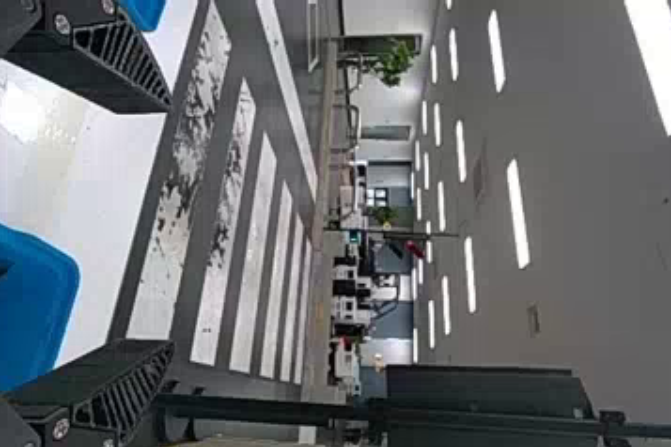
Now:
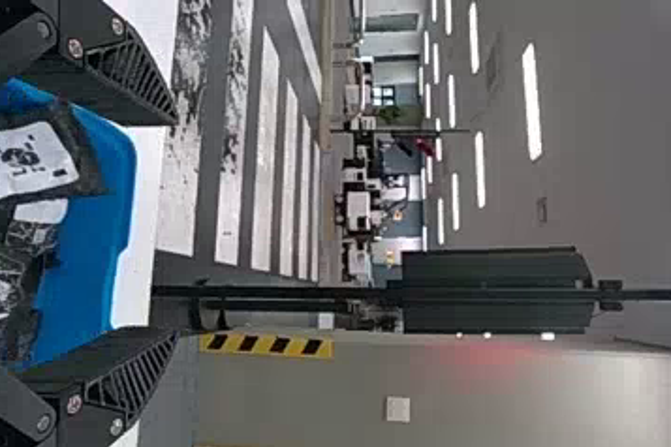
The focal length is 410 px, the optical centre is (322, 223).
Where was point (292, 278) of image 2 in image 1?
[273, 381]
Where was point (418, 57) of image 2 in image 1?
[410, 163]
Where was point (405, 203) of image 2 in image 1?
[395, 303]
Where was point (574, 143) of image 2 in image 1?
[561, 255]
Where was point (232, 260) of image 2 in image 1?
[209, 359]
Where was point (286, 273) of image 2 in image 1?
[267, 374]
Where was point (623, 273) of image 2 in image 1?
[624, 395]
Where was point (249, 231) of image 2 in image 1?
[230, 329]
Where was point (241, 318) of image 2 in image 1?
[213, 426]
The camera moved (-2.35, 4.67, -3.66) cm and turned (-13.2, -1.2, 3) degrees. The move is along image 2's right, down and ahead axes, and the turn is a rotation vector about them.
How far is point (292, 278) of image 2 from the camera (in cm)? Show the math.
Match in image 1: (273, 381)
Lens distortion: small
Without the rotation = (273, 381) rotated by (13.2, 1.2, -3) degrees = (290, 281)
Disparity in y = 281 - 278 = 3 px, too small to triangulate
Depth ≈ 490.4 cm
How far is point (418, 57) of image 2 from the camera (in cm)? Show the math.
Match in image 1: (410, 163)
Lens distortion: small
Without the rotation = (410, 163) rotated by (13.2, 1.2, -3) degrees = (419, 56)
Disparity in x = 419 - 418 = 1 px, too small to triangulate
Depth ≈ 1040.7 cm
